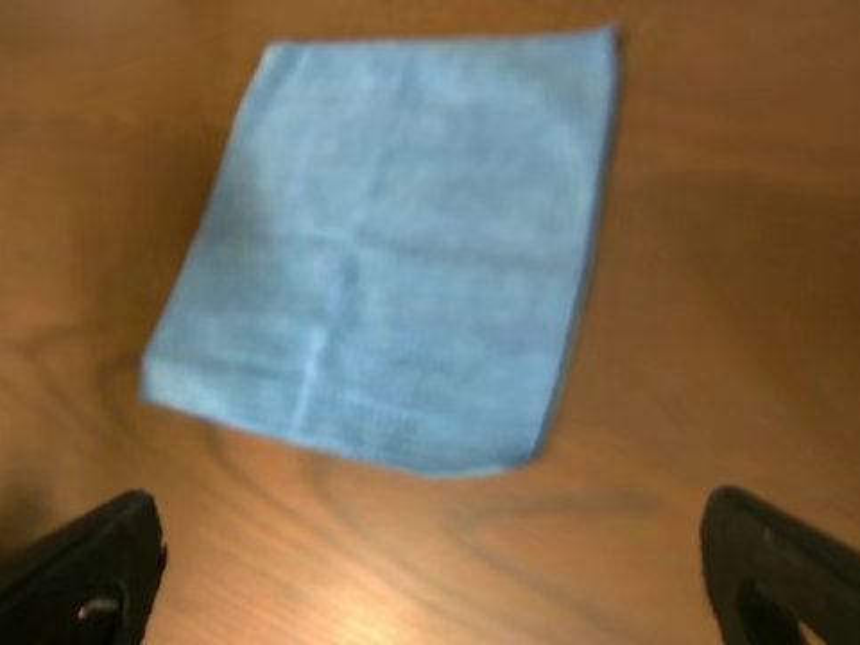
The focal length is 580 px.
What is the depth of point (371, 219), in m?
0.391
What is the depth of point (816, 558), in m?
0.069
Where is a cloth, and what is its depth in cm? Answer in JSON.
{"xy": [362, 337], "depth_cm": 36.6}
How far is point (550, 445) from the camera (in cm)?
30.9
